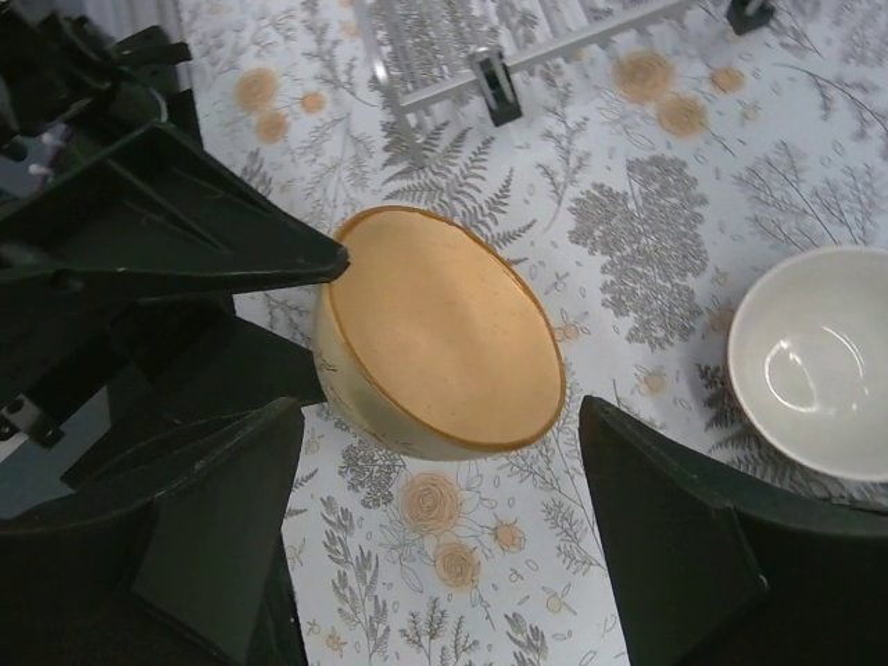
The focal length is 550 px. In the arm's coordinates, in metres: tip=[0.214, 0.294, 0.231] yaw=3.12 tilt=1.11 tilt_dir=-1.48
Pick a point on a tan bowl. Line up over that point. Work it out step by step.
Tan bowl: at (436, 347)
Spot straight below the gripper: (471, 423)
Offset right in the image ≈ -0.017 m
Offset up in the image ≈ 0.032 m
Image right, in the arm's axes = (cos(yaw), sin(yaw)) = (cos(3.12), sin(3.12)) = (-1.000, 0.022)
Image up, in the arm's axes = (-sin(yaw), cos(yaw)) = (-0.022, -1.000)
Move = offset right × image right + offset up × image up = -0.017 × (-1.000, 0.022) + 0.032 × (-0.022, -1.000) = (0.016, -0.032) m
Goal = tip + move = (0.214, 0.294) + (0.016, -0.032) = (0.230, 0.262) m
Length of the move = √(0.016² + (-0.032)²) = 0.036 m
Lined up to begin with (within 0.02 m)? 0.036 ≥ 0.02, so no
